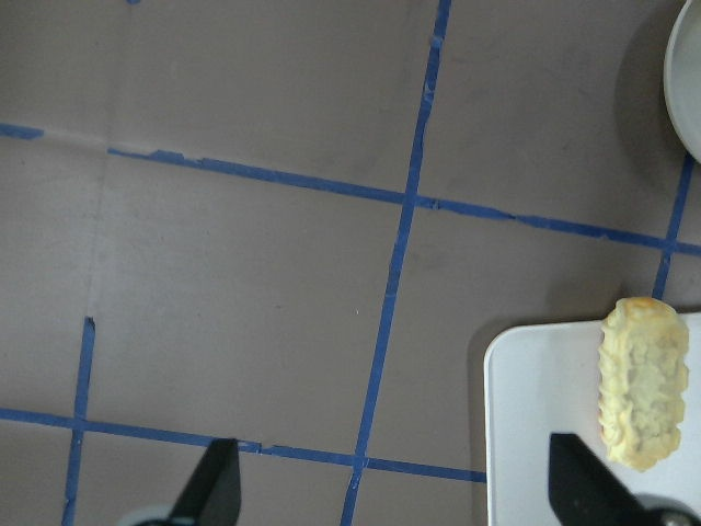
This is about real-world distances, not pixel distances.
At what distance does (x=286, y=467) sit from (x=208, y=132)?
29.8cm

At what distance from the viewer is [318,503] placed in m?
0.46

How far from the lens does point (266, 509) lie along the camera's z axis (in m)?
0.46

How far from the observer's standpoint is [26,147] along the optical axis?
40.4 cm

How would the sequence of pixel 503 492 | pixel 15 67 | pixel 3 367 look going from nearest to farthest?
pixel 15 67 → pixel 3 367 → pixel 503 492

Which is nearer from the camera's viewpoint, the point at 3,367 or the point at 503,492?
the point at 3,367

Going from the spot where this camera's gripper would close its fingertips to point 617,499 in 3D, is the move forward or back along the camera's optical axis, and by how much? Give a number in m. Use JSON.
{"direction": "back", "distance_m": 0.049}

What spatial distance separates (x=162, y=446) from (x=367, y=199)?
0.916ft

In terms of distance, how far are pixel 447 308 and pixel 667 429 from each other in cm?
20.9

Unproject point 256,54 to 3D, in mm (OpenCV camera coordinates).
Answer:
(-81, -165, 408)

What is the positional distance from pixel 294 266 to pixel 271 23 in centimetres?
19.8

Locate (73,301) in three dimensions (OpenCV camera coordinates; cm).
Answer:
(-23.6, 3.5, 42.2)

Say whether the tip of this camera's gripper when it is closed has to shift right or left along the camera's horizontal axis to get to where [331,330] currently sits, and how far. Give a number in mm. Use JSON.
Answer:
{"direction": "left", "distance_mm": 33}

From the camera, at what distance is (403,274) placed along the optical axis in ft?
1.44

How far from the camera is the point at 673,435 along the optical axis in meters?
0.43

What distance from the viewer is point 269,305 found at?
0.43 m

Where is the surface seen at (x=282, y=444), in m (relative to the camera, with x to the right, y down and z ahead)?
(-0.067, 0.164, 0.449)

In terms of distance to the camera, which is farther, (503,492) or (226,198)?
(503,492)

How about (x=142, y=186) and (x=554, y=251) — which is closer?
(x=142, y=186)

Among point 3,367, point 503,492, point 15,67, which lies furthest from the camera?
point 503,492

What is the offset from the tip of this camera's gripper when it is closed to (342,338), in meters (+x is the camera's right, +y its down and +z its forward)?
(-0.024, 0.008, 0.282)

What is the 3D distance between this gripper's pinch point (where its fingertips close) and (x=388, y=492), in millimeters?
339

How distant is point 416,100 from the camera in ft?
1.38

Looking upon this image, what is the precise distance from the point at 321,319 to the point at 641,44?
1.180 ft

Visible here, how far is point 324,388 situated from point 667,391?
0.29 m

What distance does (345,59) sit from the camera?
413 millimetres

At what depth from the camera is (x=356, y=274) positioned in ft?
1.43
